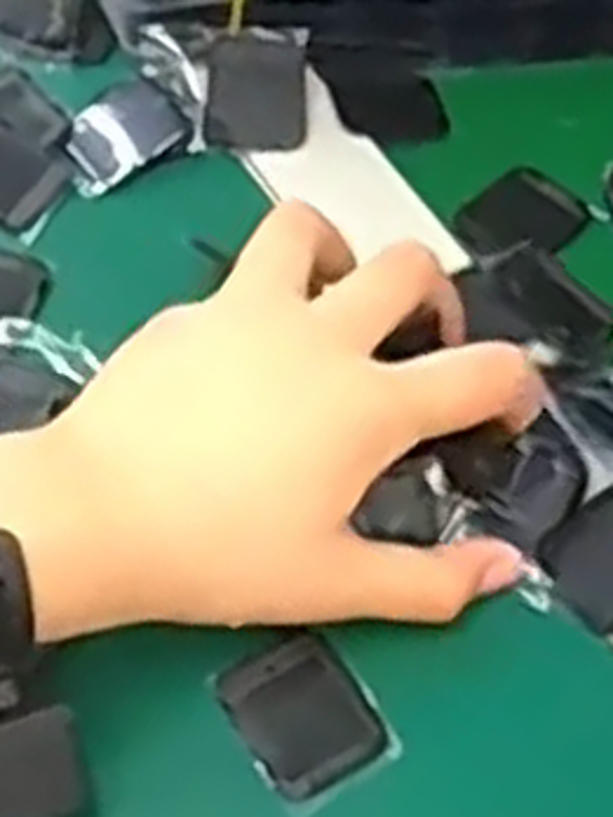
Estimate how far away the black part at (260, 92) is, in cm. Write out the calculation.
Opposite edges: (251, 34), (251, 151)
Actual span ~ 4.0 cm
Span in the image = 151 - 34 = 117 px
Focal length ~ 1600 px
Distance = focal length * actual span / span in the image = 1600 * 4.0 / 117 = 54.7 cm
